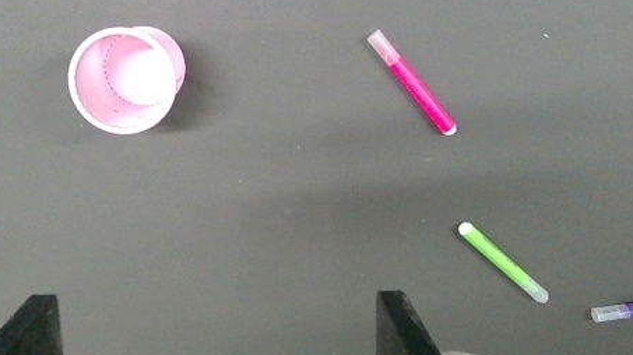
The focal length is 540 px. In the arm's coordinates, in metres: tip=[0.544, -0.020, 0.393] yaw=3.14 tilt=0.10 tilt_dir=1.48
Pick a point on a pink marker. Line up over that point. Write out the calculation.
Pink marker: pixel (400, 67)
Going straight down, the gripper lands at: (248, 110)
Gap right in the image: about 0.153 m
Gap up in the image: about 0.042 m
Image right, in the arm's axes = (cos(yaw), sin(yaw)) = (cos(3.14), sin(3.14)) = (-1.000, 0.002)
Image up, in the arm's axes = (-sin(yaw), cos(yaw)) = (-0.002, -1.000)
Move = gap right * image right + gap up * image up = 0.153 * (-1.000, 0.002) + 0.042 * (-0.002, -1.000) = (-0.153, -0.042) m
Goal = tip + move = (0.544, -0.020) + (-0.153, -0.042) = (0.391, -0.062) m
Distance to move = sqrt((-0.153)^2 + (-0.042)^2) = 0.159 m
Lined up already (within 0.02 m)? 0.159 >= 0.02, so no
